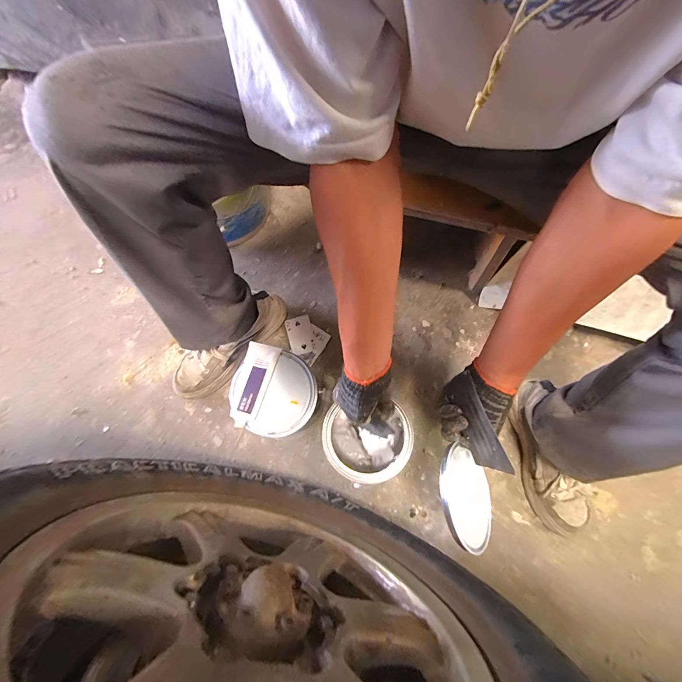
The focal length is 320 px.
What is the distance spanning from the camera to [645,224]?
0.25 meters

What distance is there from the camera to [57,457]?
0.65 m

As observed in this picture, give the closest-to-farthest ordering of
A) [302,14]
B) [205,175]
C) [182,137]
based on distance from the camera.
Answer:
[302,14], [182,137], [205,175]

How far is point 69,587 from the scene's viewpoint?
10.07 inches

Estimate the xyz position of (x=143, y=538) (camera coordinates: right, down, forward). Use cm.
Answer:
(-23.4, 23.4, 38.1)

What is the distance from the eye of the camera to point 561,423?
0.50 metres

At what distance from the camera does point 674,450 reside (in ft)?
1.22

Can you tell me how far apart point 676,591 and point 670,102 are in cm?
80.3

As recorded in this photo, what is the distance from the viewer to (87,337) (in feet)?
2.44

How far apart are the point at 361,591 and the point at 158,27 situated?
3.265 feet

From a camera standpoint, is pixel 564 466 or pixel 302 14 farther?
pixel 564 466

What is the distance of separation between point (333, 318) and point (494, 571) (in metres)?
0.59

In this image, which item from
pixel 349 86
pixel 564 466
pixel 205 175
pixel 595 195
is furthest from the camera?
pixel 564 466

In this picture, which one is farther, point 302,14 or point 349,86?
point 349,86

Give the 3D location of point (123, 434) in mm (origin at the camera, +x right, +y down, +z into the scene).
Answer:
(-459, 197, 681)

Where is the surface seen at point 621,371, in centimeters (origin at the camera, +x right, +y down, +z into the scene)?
(34.3, 3.8, 39.4)

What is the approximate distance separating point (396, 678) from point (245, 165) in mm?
525

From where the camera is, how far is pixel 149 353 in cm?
73.5

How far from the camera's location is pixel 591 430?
0.45 meters

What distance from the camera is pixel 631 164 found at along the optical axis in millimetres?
233

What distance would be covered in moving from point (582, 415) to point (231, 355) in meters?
0.62

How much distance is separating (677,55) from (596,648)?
815mm

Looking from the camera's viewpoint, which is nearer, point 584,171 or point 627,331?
point 584,171
